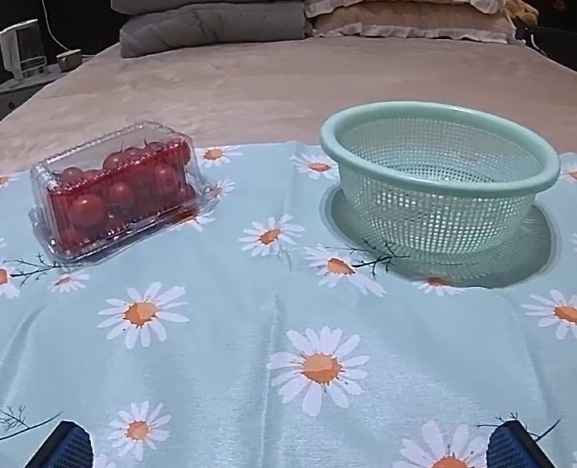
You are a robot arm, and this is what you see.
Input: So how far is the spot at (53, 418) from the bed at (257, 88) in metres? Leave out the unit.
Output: 0.716
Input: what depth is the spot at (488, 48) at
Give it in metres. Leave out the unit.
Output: 1.304
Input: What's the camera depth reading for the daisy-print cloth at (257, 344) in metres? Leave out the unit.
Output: 0.303
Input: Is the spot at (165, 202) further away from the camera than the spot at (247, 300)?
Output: Yep.
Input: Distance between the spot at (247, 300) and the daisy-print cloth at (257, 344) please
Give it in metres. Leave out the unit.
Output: 0.044
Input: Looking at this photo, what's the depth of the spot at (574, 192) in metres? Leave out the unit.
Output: 0.470
